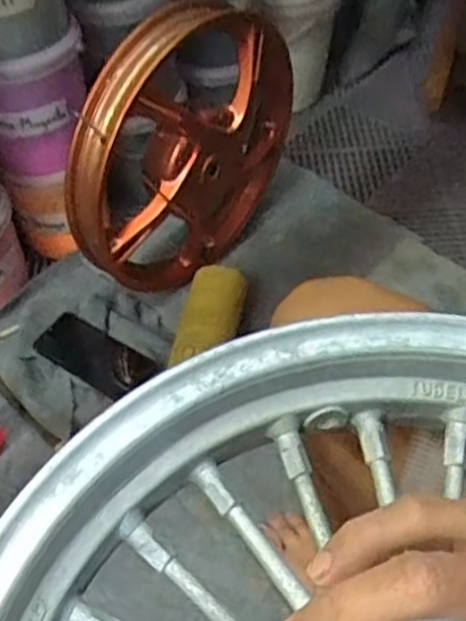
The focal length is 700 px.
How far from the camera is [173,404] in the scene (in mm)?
290

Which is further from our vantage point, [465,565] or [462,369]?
[462,369]

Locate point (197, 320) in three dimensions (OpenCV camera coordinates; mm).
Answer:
(-48, 14, 933)

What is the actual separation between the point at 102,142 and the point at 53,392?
32.4 cm

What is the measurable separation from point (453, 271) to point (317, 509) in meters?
0.79

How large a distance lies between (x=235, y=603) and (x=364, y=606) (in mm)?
627

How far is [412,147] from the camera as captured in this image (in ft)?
4.08

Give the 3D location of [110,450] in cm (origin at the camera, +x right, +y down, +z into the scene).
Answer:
(-4.9, 5.6, 27.6)

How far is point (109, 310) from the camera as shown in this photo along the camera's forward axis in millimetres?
985

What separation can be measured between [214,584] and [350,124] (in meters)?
0.84

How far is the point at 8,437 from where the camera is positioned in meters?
0.87

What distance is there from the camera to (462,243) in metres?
1.08

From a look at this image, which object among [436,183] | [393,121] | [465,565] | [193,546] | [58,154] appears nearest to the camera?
[465,565]

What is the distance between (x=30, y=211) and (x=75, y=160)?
0.23m

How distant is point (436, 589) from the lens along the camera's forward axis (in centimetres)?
19.3

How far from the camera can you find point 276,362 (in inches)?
12.10

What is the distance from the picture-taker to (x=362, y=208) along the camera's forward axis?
3.774 ft

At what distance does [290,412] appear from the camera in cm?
31.8

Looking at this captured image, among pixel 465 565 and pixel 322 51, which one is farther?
pixel 322 51

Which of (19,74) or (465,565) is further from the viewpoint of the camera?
(19,74)

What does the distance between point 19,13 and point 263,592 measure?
70.1 centimetres

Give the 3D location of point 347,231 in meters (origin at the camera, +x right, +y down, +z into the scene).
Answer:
(0.176, -0.122, 1.104)

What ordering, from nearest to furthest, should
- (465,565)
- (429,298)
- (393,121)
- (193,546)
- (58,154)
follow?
(465,565)
(193,546)
(58,154)
(429,298)
(393,121)
